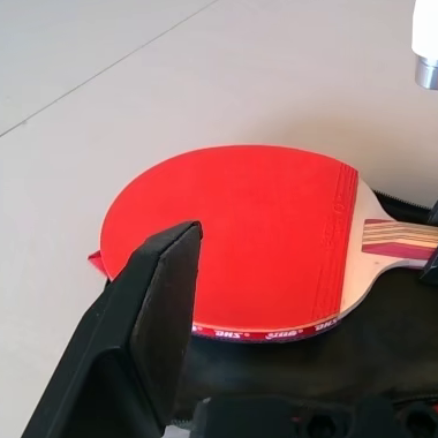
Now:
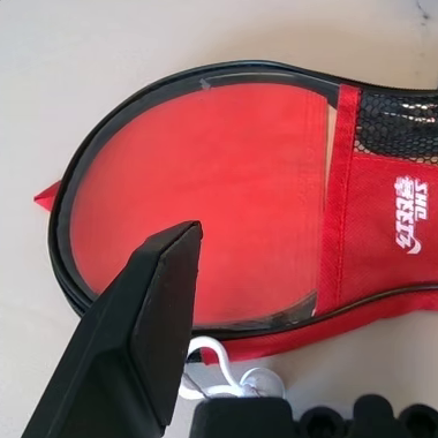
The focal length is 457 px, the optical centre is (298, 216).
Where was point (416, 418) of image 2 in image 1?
on the gripper
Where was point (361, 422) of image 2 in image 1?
on the gripper
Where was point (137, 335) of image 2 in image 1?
on the gripper
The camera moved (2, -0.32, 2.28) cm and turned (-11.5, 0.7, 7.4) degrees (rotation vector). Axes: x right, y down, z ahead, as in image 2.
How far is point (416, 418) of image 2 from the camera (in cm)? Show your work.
In image 1: it moves with the camera, so can't triangulate
Depth by eye: about 6.3 cm
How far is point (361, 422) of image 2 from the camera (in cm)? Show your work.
In image 1: it moves with the camera, so can't triangulate
Depth by eye: about 6.2 cm
